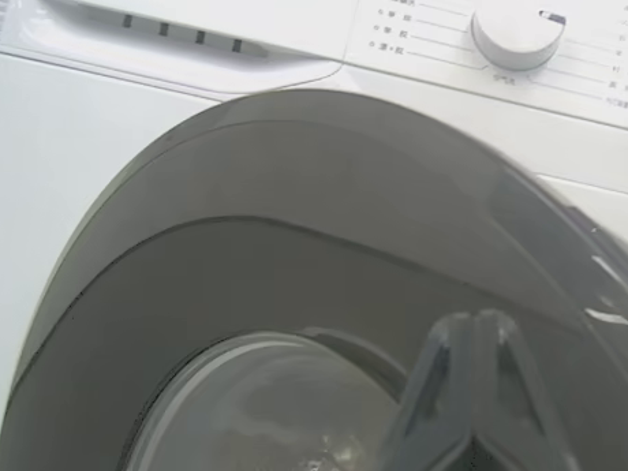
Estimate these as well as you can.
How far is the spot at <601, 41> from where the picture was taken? 35.6 centimetres.
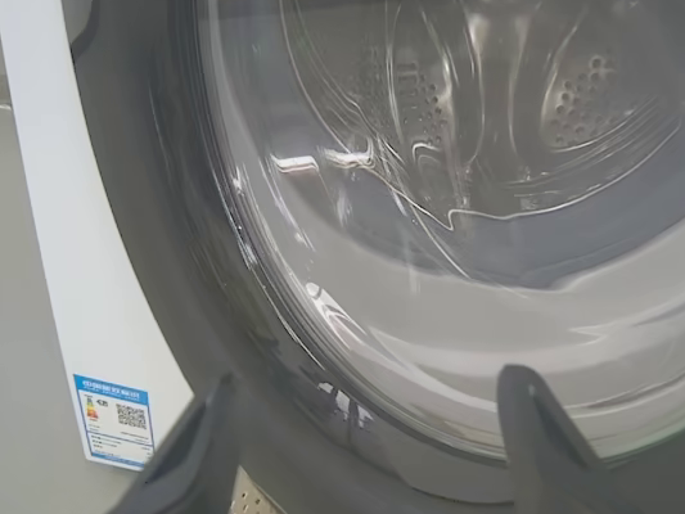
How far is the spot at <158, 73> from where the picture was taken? 35.1 centimetres.
